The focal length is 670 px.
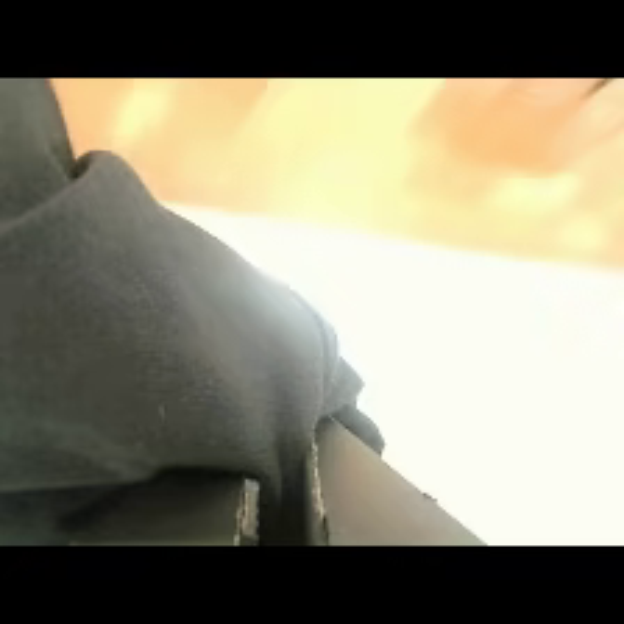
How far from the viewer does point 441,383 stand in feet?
2.636

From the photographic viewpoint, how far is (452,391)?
0.806m
